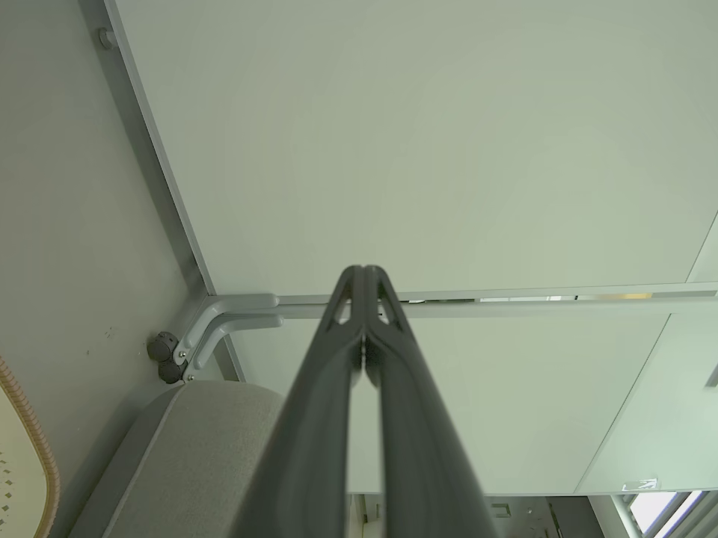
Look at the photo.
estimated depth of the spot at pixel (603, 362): 104.6 centimeters
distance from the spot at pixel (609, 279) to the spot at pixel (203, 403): 98.0 centimeters
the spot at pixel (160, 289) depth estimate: 85.1 centimeters
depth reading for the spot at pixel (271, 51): 66.6 centimeters
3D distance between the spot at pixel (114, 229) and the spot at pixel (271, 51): 45.9 centimeters
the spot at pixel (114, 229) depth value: 71.8 centimeters
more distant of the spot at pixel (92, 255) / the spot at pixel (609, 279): the spot at pixel (609, 279)
